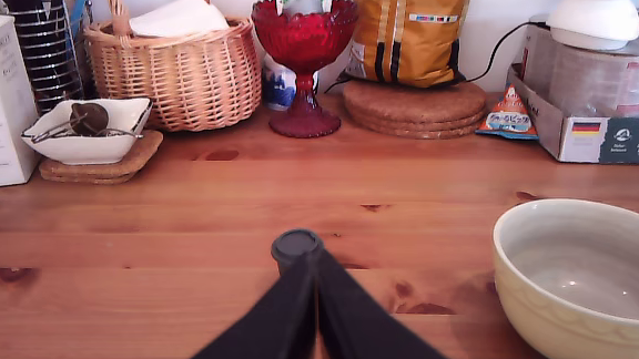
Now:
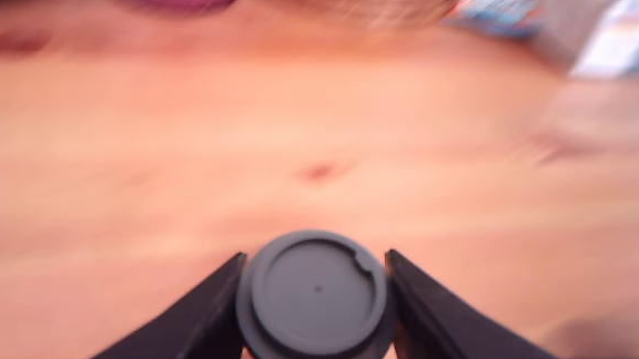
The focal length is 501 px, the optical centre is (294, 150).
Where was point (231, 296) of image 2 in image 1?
on the gripper
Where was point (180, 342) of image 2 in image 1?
on the gripper
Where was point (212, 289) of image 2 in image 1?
on the gripper
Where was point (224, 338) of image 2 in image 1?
on the gripper
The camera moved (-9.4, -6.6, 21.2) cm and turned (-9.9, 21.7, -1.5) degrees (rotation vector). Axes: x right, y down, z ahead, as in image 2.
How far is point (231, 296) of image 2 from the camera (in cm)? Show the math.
Same point in image 1: it moves with the camera, so can't triangulate
Depth ≈ 10.9 cm
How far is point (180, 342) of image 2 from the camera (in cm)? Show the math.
Same point in image 1: it moves with the camera, so can't triangulate
Depth ≈ 8.7 cm
